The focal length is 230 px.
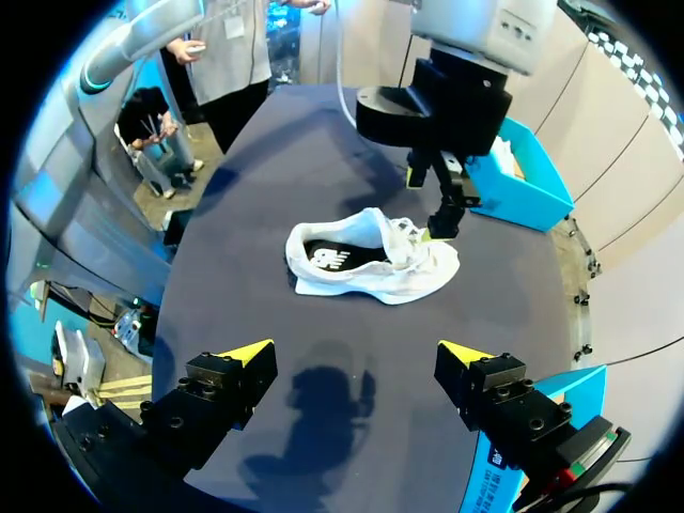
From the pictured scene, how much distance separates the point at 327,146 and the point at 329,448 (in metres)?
0.648

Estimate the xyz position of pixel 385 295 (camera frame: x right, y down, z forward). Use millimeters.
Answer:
(45, 52, 356)

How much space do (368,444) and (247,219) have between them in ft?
1.548

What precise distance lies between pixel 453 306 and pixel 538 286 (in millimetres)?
268

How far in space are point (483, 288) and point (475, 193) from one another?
321 millimetres

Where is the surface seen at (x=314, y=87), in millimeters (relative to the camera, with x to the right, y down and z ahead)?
(-170, -700, 685)

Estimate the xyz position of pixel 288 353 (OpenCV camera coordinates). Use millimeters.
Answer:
(-111, 144, 328)

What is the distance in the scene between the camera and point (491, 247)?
44.8cm

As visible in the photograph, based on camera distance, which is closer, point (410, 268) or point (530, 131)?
point (410, 268)

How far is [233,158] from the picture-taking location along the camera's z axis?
1.593 feet

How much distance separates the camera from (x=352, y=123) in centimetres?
57.6

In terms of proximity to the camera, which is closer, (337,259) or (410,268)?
(410,268)

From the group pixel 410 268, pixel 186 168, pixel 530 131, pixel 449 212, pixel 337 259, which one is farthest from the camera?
pixel 186 168

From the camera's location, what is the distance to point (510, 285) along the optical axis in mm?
414

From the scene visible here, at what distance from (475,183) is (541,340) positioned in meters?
0.404

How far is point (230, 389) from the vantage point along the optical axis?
0.211ft

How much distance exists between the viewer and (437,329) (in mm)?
365

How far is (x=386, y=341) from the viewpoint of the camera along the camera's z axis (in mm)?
351

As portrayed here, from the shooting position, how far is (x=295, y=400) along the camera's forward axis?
29.8 centimetres

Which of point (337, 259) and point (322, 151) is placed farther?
point (322, 151)

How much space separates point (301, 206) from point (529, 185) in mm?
493

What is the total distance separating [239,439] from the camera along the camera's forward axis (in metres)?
0.252

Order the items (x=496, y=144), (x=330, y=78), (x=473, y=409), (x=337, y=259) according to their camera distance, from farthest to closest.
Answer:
(x=330, y=78) > (x=496, y=144) > (x=337, y=259) > (x=473, y=409)
